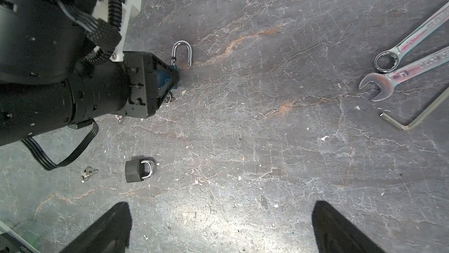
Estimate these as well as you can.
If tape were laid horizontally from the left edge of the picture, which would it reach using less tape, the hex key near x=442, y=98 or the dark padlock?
The dark padlock.
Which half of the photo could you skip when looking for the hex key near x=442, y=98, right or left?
Left.
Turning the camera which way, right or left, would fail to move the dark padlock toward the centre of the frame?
Right.
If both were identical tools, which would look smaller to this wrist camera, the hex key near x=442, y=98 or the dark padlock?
The dark padlock.
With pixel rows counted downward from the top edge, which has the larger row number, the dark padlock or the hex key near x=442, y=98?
The dark padlock.
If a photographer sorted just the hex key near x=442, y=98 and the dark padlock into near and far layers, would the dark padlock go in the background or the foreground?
The background.
